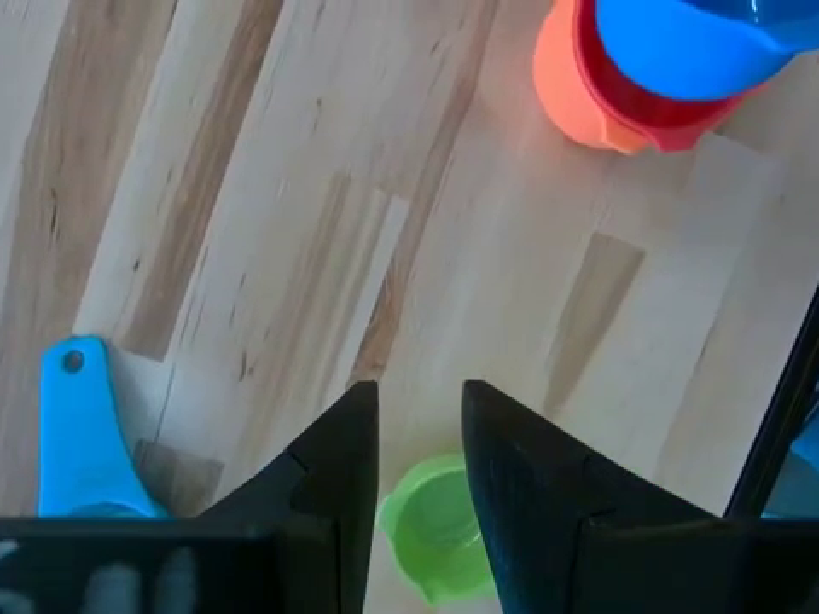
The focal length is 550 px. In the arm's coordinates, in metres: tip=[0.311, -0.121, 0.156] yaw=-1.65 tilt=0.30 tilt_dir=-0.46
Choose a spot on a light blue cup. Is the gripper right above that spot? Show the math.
Light blue cup: pixel (722, 62)
Going straight down, the gripper lands at: (359, 328)
Gap right in the picture: about 0.105 m
Gap up in the picture: about 0.092 m
Picture right, in the arm's axes = (cos(yaw), sin(yaw)) = (cos(-1.65), sin(-1.65)) = (-0.079, -0.997)
Picture up, in the arm's axes = (-sin(yaw), cos(yaw)) = (0.997, -0.079)
Move = gap right * picture right + gap up * picture up = 0.105 * (-0.079, -0.997) + 0.092 * (0.997, -0.079) = (0.083, -0.112) m
New position = tip + move = (0.311, -0.121) + (0.083, -0.112) = (0.394, -0.233) m
Length of the move = sqrt(0.083^2 + (-0.112)^2) = 0.139 m
Lined up (within 0.02 m)? 0.139 >= 0.02, so no
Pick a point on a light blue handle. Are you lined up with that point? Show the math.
Light blue handle: pixel (89, 483)
Going straight down, the gripper lands at: (359, 328)
Gap right in the picture: about -0.122 m
Gap up in the picture: about -0.064 m
Picture right, in the arm's axes = (cos(yaw), sin(yaw)) = (cos(-1.65), sin(-1.65)) = (-0.079, -0.997)
Picture up, in the arm's axes = (-sin(yaw), cos(yaw)) = (0.997, -0.079)
Move = gap right * picture right + gap up * picture up = -0.122 * (-0.079, -0.997) + (-0.064) * (0.997, -0.079) = (-0.054, 0.127) m
New position = tip + move = (0.311, -0.121) + (-0.054, 0.127) = (0.257, 0.006) m
Length of the move = sqrt((-0.054)^2 + 0.127^2) = 0.138 m
Lined up (within 0.02 m)? 0.138 >= 0.02, so no
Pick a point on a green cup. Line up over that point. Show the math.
Green cup: pixel (427, 512)
Going straight down, the gripper lands at: (359, 328)
Gap right in the picture: about 0.032 m
Gap up in the picture: about -0.092 m
Picture right, in the arm's axes = (cos(yaw), sin(yaw)) = (cos(-1.65), sin(-1.65)) = (-0.079, -0.997)
Picture up, in the arm's axes = (-sin(yaw), cos(yaw)) = (0.997, -0.079)
Move = gap right * picture right + gap up * picture up = 0.032 * (-0.079, -0.997) + (-0.092) * (0.997, -0.079) = (-0.094, -0.025) m
New position = tip + move = (0.311, -0.121) + (-0.094, -0.025) = (0.217, -0.146) m
Length of the move = sqrt((-0.094)^2 + (-0.025)^2) = 0.097 m
Lined up before moving (within 0.02 m)? 0.097 >= 0.02, so no
